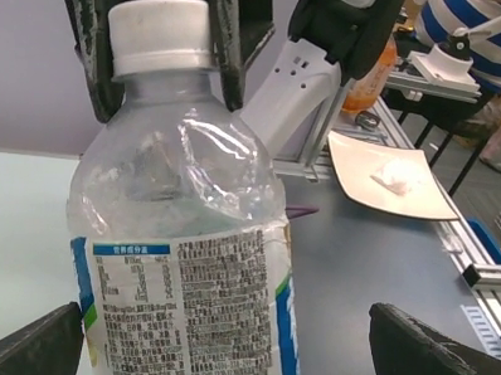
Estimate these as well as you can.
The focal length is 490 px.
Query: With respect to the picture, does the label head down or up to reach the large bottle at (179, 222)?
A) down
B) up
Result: B
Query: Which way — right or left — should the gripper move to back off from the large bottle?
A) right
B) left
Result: A
